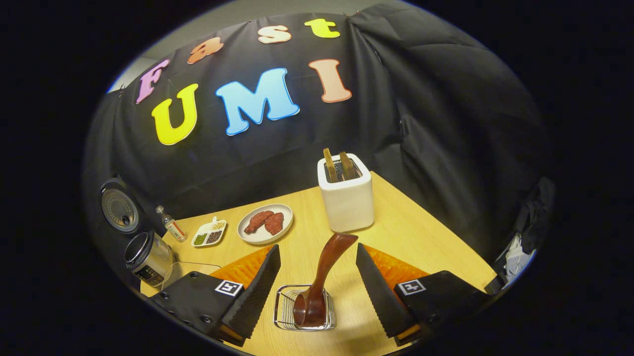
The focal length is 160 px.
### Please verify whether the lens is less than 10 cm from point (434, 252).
No.

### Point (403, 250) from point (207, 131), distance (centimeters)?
87.5 cm.

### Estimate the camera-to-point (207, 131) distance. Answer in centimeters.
57.8 cm.

